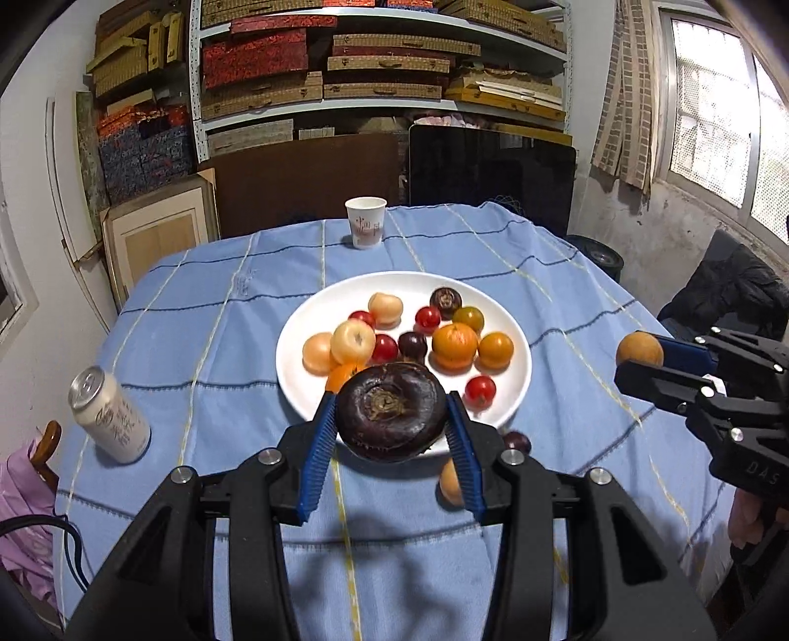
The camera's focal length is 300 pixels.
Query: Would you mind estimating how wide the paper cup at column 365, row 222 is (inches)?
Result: The paper cup at column 365, row 222: about 2.4 inches.
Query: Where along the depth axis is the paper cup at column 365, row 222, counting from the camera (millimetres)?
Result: About 503 millimetres.
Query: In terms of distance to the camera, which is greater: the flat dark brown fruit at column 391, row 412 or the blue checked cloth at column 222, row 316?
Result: That would be the blue checked cloth.
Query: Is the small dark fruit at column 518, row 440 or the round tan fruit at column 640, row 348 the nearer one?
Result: Going with the round tan fruit.
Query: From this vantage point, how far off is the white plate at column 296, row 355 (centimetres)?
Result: Somewhere near 30.1 centimetres.
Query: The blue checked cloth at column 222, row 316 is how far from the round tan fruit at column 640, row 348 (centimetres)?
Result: Around 45.3 centimetres, point to point.
